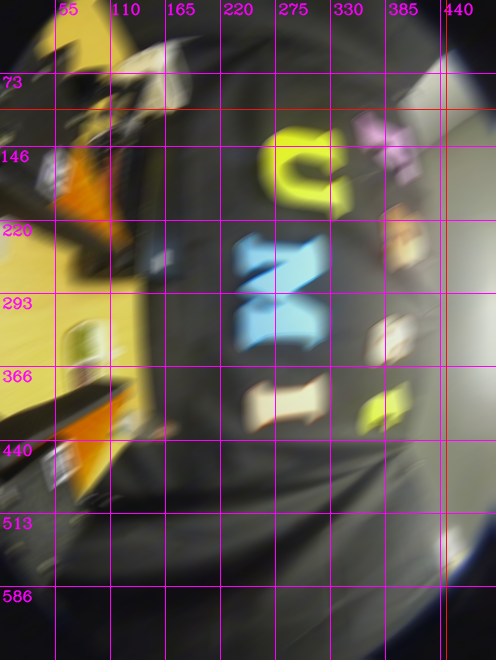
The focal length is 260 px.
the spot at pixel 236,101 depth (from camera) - 64.7 cm.
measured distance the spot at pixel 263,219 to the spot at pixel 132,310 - 51.9 cm.
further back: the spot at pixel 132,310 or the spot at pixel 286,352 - The spot at pixel 286,352.
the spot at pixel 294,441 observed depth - 85.1 cm.
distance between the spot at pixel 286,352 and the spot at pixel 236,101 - 92.5 cm.
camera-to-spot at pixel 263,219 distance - 73.5 cm.
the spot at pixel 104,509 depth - 59.0 cm.
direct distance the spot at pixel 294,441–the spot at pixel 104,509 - 82.4 cm.
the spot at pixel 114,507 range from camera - 62.6 cm.
